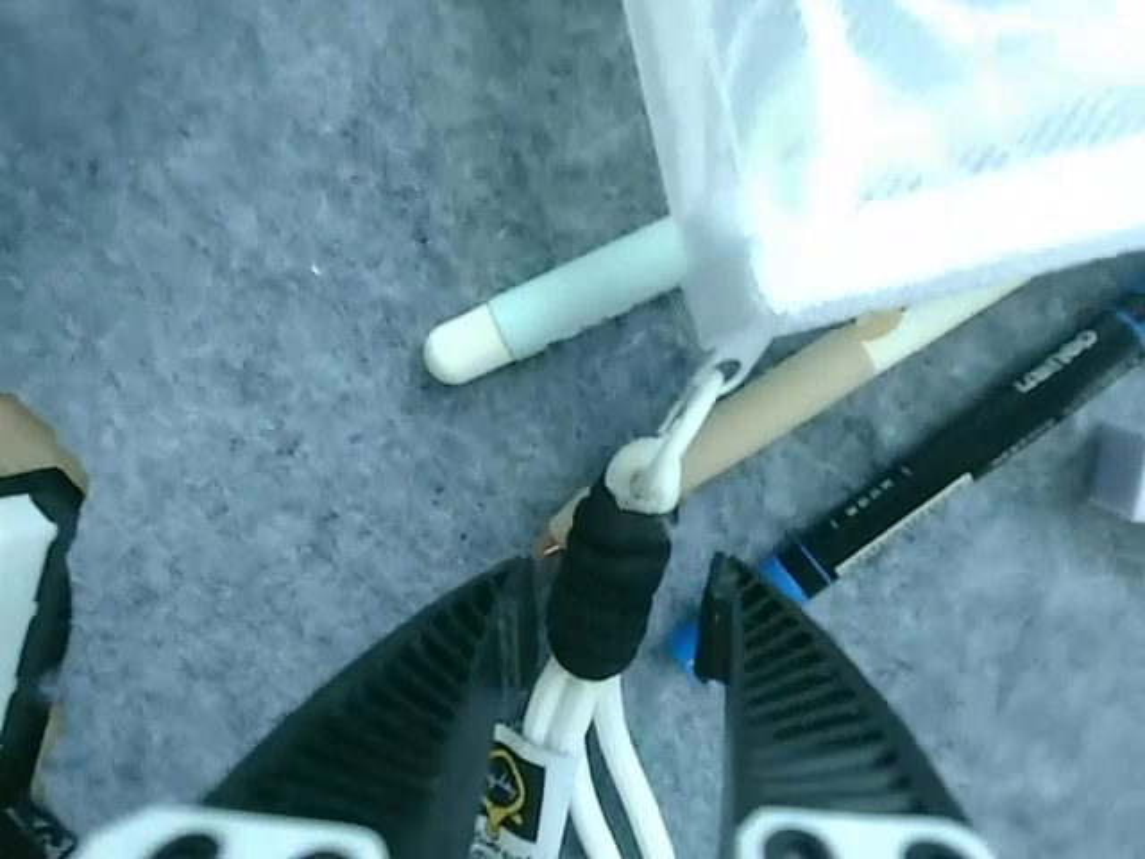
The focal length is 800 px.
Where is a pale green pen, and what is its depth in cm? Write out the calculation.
Location: (564, 314)
Endpoints: (540, 274), (570, 337)
Size in the image = √((570 - 540)² + (337 - 274)²) = 70 px
Real size ≈ 1.2 cm
Distance from the camera = focal length × real size / size in the image = 800 × 1.2 / 70 = 13.7 cm
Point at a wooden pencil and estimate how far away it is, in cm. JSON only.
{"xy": [823, 383], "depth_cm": 13.8}
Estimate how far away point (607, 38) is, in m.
0.145
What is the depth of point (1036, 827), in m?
0.148
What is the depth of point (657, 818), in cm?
15.0
